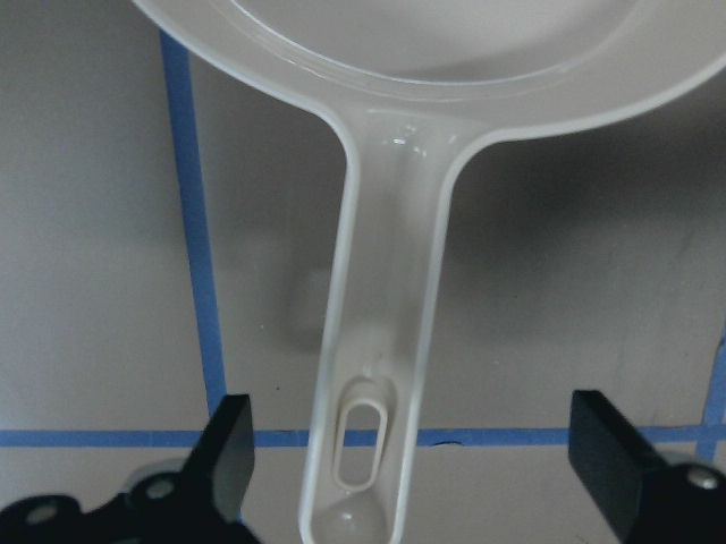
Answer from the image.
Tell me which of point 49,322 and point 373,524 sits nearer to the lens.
point 373,524

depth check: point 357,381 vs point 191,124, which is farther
point 191,124

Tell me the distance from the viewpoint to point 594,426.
127mm

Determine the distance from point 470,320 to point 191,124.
142mm

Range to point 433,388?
247mm

